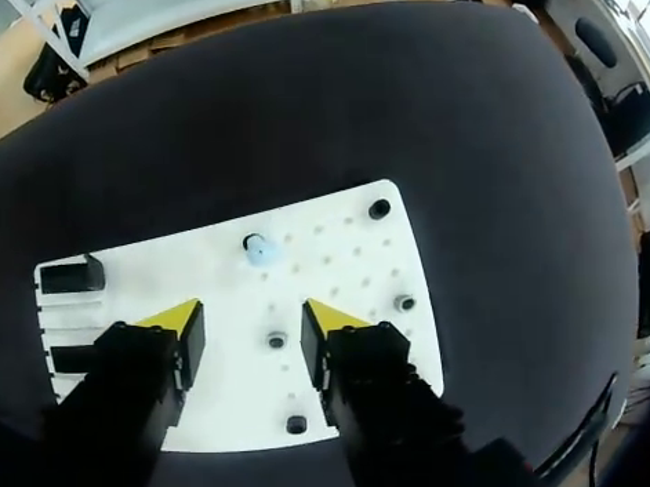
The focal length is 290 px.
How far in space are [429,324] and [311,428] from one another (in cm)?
10.1

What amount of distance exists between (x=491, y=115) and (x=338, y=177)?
0.540ft

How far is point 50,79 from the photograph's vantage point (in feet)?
2.545

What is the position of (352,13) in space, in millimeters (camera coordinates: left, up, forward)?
(-41, 223, 224)

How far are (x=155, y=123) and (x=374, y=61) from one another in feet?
0.637

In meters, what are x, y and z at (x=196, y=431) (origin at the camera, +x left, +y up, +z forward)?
(0.077, -0.134, 0.157)

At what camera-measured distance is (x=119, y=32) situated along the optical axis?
0.844 metres

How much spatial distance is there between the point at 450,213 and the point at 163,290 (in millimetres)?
205

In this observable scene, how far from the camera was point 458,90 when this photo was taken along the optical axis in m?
0.218

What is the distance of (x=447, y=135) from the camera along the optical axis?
0.209m

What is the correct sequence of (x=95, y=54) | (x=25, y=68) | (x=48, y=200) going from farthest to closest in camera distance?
(x=25, y=68) → (x=95, y=54) → (x=48, y=200)

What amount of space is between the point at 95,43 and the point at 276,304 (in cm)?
157.7

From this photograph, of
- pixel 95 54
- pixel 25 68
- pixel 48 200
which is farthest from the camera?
pixel 25 68

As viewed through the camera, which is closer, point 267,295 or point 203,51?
point 267,295

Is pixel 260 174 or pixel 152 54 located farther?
pixel 152 54

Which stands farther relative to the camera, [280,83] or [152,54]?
[152,54]

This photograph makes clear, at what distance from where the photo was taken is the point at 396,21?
0.744ft

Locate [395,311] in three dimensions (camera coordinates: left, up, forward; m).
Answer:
(-0.046, -0.044, 0.181)

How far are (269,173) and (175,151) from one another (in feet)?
0.245

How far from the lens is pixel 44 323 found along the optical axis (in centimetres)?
15.1

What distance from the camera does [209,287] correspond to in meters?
0.172

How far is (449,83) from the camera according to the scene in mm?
219

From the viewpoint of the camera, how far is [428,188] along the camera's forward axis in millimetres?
200
